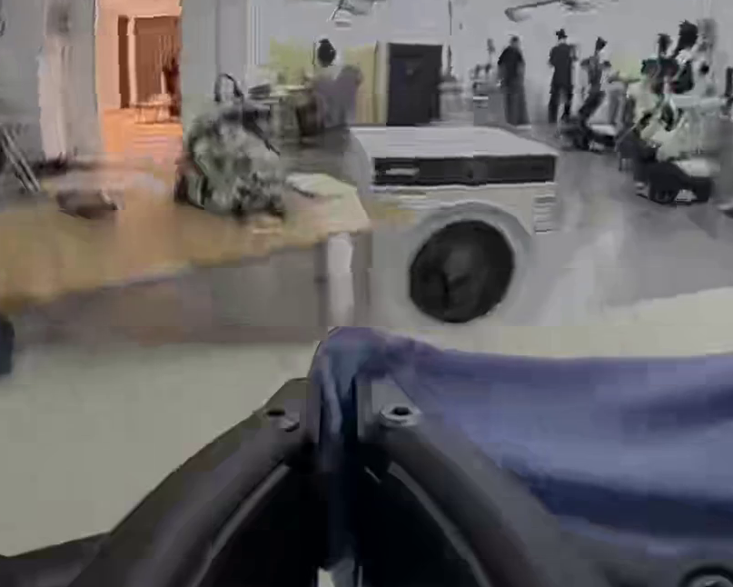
Query: Depth to point (183,66), please.
Result: 559 cm.
Query: Camera distance of point (335,14)?
Result: 691 cm.
Query: camera to point (113,501) distance pls
Result: 61 cm.
Query: Say whether point (259,377) sits closer to the lens than point (6,38) does. Write 1 for yes and 0 for no.
Result: 1
Query: Which one is closer up, point (605,216) or point (48,291)?
Result: Point (48,291).
Query: Length of the straight line joining point (335,14) and point (113,501)?
Result: 770 cm.
